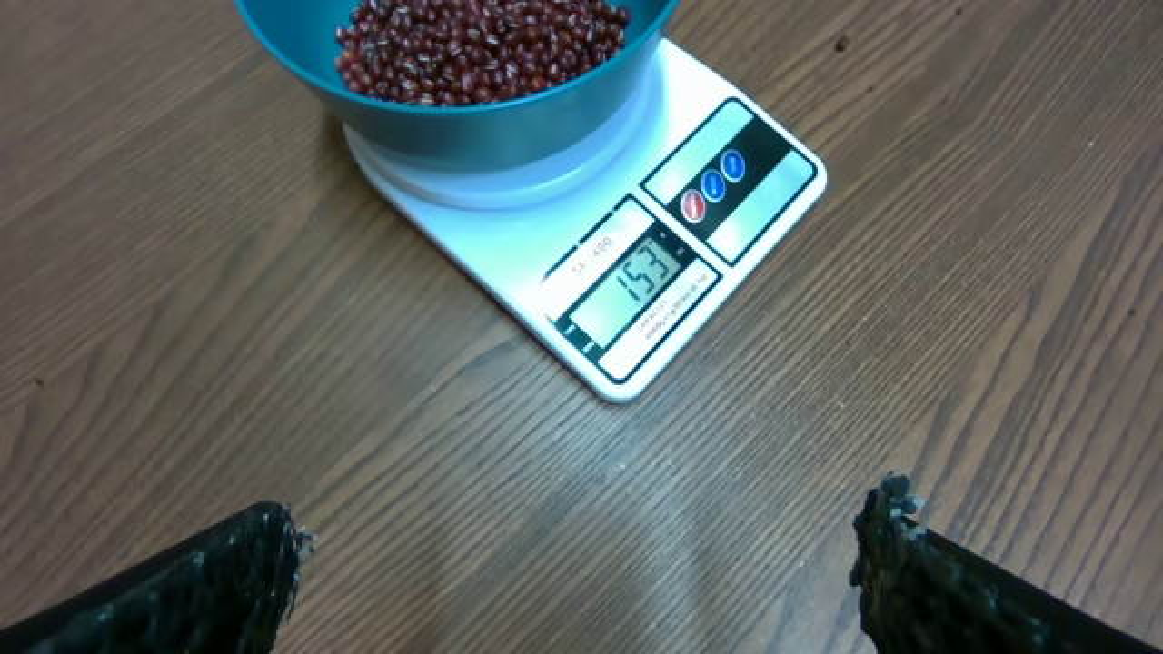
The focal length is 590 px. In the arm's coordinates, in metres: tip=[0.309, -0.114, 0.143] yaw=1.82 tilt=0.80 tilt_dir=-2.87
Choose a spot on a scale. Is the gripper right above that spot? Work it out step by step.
Scale: pixel (611, 237)
Where the gripper would land: (588, 538)
Gap right in the picture ~ 0.009 m
Gap up in the picture ~ 0.124 m
Picture right, in the arm's axes = (cos(yaw), sin(yaw)) = (cos(1.82), sin(1.82)) = (-0.247, 0.969)
Picture up, in the arm's axes = (-sin(yaw), cos(yaw)) = (-0.969, -0.247)
Move = gap right * picture right + gap up * picture up = 0.009 * (-0.247, 0.969) + 0.124 * (-0.969, -0.247) = (-0.122, -0.022) m
Target = tip + move = (0.309, -0.114) + (-0.122, -0.022) = (0.187, -0.136) m
Length of the move = sqrt((-0.122)**2 + (-0.022)**2) = 0.124 m
Lined up (within 0.02 m)? 0.124 >= 0.02, so no
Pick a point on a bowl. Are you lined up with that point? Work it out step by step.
Bowl: pixel (478, 137)
Where the gripper would land: (588, 538)
Gap right in the picture ~ -0.038 m
Gap up in the picture ~ 0.127 m
Picture right, in the arm's axes = (cos(yaw), sin(yaw)) = (cos(1.82), sin(1.82)) = (-0.247, 0.969)
Picture up, in the arm's axes = (-sin(yaw), cos(yaw)) = (-0.969, -0.247)
Move = gap right * picture right + gap up * picture up = -0.038 * (-0.247, 0.969) + 0.127 * (-0.969, -0.247) = (-0.114, -0.068) m
Target = tip + move = (0.309, -0.114) + (-0.114, -0.068) = (0.195, -0.182) m
Length of the move = sqrt((-0.114)**2 + (-0.068)**2) = 0.133 m
Lined up (within 0.02 m)? 0.133 >= 0.02, so no
